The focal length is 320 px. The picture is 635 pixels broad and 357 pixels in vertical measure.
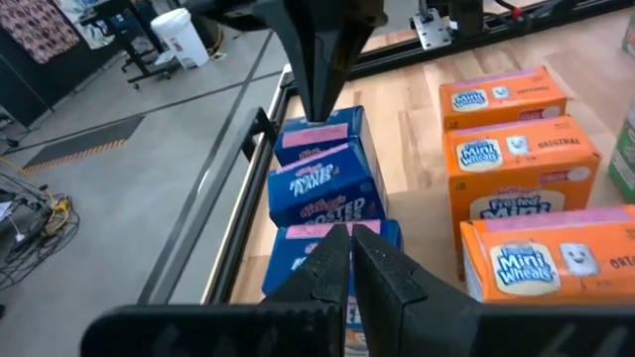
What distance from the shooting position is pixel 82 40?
4.861 metres

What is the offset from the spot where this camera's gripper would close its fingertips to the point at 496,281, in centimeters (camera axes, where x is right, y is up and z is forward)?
(6.3, -2.2, 2.2)

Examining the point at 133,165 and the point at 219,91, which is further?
the point at 219,91

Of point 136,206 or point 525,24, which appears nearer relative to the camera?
point 525,24

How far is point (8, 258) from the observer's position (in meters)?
2.237

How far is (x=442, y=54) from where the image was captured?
1.957 ft

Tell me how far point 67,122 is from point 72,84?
114.5 cm

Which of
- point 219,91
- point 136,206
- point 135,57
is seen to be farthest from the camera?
point 135,57

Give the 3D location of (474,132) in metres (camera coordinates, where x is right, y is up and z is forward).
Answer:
(0.093, 0.030, 0.193)

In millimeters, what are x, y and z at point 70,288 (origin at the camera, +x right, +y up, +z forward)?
(-1429, -611, 1821)

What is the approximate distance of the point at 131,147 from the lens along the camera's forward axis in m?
2.865

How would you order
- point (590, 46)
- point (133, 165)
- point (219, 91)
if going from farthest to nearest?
point (219, 91), point (133, 165), point (590, 46)

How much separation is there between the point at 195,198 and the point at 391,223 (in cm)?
204.8

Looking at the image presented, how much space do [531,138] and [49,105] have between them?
5.833 m

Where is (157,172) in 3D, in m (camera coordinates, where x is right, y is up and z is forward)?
(-1.241, 0.072, 2.434)

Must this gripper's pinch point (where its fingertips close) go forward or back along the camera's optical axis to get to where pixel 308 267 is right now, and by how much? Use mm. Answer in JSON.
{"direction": "back", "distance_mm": 37}

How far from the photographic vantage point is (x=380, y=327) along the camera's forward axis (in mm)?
70

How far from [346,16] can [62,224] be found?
2.872 m

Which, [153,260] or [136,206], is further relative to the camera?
[136,206]

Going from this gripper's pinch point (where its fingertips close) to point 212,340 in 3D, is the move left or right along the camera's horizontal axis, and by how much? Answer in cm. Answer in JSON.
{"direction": "left", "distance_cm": 2.2}

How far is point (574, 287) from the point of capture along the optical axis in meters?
0.122

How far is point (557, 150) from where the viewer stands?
0.165 meters

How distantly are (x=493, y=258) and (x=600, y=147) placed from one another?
12.95 inches

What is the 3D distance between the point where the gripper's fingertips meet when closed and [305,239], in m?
0.073

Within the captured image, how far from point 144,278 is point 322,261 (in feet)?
6.355

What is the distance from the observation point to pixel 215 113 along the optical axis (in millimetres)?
2824

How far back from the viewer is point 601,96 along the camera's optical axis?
0.404m
